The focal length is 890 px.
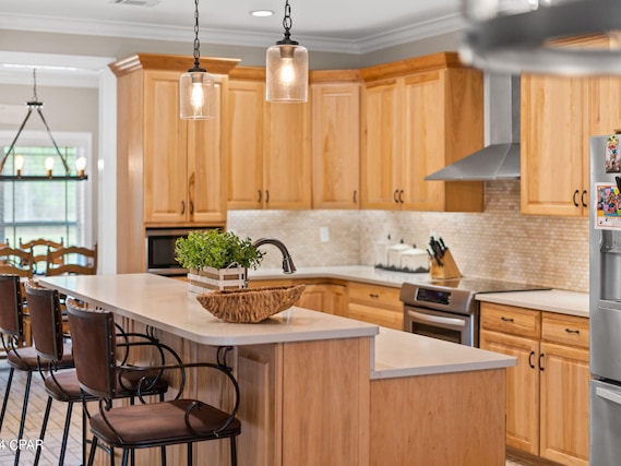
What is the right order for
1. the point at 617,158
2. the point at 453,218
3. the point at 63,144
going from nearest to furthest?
the point at 617,158 < the point at 453,218 < the point at 63,144

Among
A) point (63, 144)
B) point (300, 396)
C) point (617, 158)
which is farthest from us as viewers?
point (63, 144)

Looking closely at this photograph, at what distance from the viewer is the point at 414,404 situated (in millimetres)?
2920

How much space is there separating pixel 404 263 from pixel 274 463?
370 centimetres

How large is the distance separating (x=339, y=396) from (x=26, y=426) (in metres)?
3.45

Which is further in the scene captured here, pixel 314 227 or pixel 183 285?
pixel 314 227

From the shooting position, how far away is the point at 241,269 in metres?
3.50

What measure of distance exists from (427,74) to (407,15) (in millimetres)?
424

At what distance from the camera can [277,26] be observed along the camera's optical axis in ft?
20.9

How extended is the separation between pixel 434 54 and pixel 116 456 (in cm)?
330

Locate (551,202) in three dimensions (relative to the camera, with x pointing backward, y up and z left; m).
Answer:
(-4.82, 0.17, -1.31)

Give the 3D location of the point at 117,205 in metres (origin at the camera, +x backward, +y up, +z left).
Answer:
(-6.34, 0.19, 1.38)

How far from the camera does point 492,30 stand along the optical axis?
23.9 inches

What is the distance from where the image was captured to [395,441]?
9.53ft

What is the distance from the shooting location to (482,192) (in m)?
5.90

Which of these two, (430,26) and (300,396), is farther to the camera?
(430,26)

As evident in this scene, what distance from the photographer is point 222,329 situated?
9.12 ft

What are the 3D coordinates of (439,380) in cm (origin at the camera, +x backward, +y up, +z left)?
(-295, -49, -43)

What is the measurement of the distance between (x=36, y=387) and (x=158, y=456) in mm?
3324

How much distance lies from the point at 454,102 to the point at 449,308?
1468 millimetres

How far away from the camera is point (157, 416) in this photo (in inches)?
116

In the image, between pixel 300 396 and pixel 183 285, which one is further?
pixel 183 285

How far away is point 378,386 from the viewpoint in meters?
2.87
